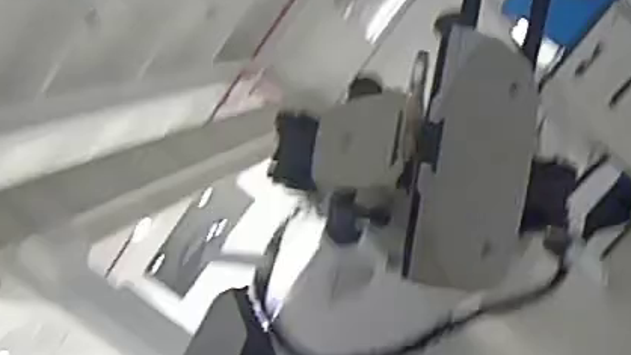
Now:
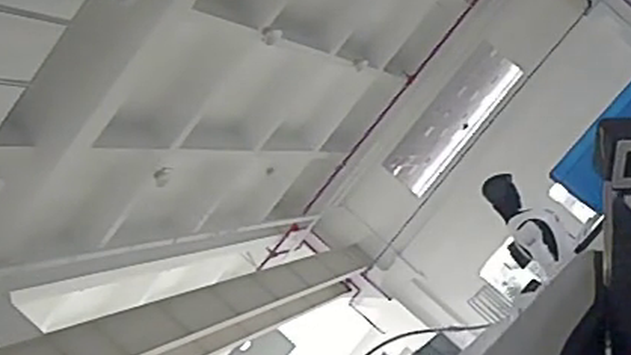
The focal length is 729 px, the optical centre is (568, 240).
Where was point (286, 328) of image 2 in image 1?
[242, 179]
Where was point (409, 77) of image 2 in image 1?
out of view
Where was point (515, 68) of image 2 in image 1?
out of view
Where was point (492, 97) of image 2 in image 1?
out of view
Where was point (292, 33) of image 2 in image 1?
out of view
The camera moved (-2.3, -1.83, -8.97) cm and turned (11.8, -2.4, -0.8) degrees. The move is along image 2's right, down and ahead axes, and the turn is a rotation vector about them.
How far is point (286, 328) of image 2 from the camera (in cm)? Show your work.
In image 1: (242, 179)
Lens distortion: small
With the camera's turn undone = (242, 179) rotated by (-11.8, 2.4, 0.8) degrees = (277, 325)
Parallax in x = 277 - 286 = -9 px, too small to triangulate
Depth ≈ 600.4 cm
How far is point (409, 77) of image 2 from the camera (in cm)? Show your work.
In image 1: out of view, so can't triangulate
Depth ≈ 660.7 cm
